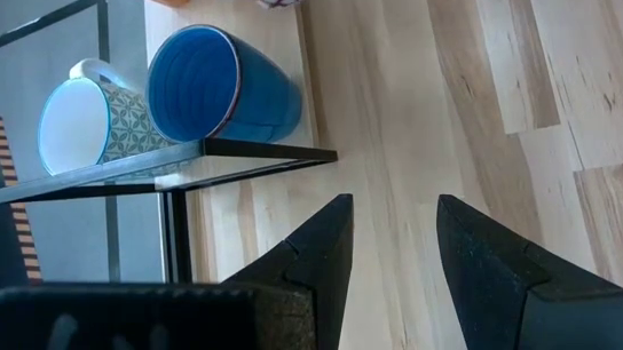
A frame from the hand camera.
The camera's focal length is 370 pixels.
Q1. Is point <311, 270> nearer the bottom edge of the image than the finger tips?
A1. yes

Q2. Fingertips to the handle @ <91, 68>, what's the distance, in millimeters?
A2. 336 millimeters

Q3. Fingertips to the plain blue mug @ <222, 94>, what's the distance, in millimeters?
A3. 254 millimeters

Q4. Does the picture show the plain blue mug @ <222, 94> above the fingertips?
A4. yes

